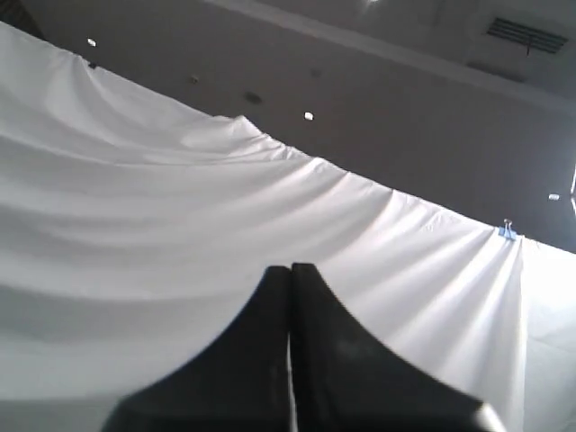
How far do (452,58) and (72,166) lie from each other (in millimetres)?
3107

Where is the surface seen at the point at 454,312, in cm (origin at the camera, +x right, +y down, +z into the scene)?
(45.8, 31.9, 121.9)

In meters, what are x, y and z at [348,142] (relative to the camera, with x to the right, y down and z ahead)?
(0.601, -0.516, 4.269)

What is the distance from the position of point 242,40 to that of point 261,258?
2.933 metres

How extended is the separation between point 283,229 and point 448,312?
0.505 m

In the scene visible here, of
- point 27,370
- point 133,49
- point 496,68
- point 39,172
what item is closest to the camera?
point 27,370

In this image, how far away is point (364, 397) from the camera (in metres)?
0.062

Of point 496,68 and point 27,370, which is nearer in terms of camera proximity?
point 27,370

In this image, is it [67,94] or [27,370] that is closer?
[27,370]

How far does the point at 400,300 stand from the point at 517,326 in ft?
1.040

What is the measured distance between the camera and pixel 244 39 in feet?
12.194

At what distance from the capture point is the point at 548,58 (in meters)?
3.295

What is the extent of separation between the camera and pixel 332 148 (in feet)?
14.373

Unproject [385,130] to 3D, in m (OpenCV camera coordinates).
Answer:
(0.902, -0.601, 4.032)

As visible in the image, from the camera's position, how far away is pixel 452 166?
4104 millimetres

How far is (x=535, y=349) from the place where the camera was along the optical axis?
1.196m

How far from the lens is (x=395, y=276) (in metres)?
1.249

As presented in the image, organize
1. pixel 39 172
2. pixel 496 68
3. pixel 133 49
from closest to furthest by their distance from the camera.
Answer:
pixel 39 172 < pixel 496 68 < pixel 133 49

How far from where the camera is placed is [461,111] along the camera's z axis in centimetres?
369.3

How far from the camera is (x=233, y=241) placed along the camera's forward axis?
122.1 centimetres

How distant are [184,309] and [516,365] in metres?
0.864

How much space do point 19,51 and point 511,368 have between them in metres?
1.666

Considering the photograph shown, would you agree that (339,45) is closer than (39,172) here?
No
